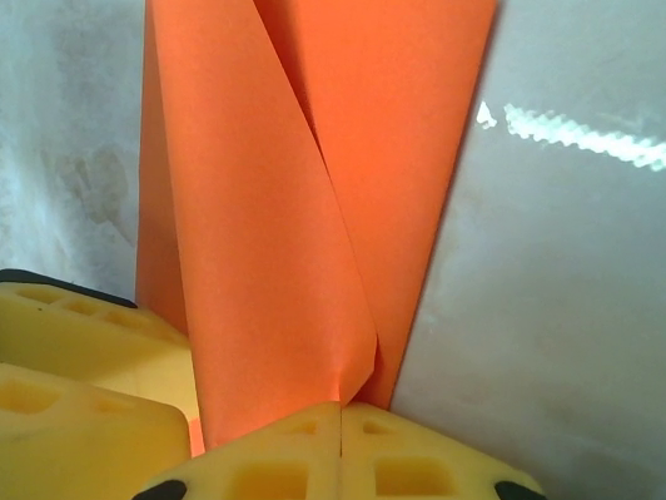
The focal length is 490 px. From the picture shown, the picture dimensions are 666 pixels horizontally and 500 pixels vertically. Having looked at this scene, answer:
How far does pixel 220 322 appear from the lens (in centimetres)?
9.4

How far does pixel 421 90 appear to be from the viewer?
6.9 centimetres

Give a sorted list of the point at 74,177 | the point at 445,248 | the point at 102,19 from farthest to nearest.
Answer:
1. the point at 74,177
2. the point at 102,19
3. the point at 445,248

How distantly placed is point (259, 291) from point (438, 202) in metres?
0.037

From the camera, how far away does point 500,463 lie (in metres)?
0.068

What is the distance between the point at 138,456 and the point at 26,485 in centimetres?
1.9

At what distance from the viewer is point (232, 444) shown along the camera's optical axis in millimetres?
74

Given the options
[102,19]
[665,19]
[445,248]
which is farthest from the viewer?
[102,19]

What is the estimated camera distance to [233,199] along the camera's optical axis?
8.8cm

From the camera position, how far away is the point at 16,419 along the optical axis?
77mm

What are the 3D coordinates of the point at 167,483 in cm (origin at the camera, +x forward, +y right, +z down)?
(6.4, -2.1, 3.0)

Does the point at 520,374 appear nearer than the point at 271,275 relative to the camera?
Yes

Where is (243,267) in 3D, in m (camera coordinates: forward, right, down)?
(0.090, -0.016, 0.003)

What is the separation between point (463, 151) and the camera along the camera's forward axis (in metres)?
0.068

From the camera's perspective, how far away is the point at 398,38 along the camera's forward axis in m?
0.070

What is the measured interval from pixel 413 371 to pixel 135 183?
0.321 ft

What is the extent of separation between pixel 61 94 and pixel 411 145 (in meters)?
0.145

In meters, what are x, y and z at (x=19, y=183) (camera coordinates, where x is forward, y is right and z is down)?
(0.217, -0.138, -0.029)

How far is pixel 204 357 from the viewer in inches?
3.86

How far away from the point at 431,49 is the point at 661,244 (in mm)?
38

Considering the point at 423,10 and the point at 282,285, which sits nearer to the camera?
the point at 423,10

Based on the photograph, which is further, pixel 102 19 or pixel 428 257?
pixel 102 19

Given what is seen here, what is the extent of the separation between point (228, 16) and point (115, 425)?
72 millimetres
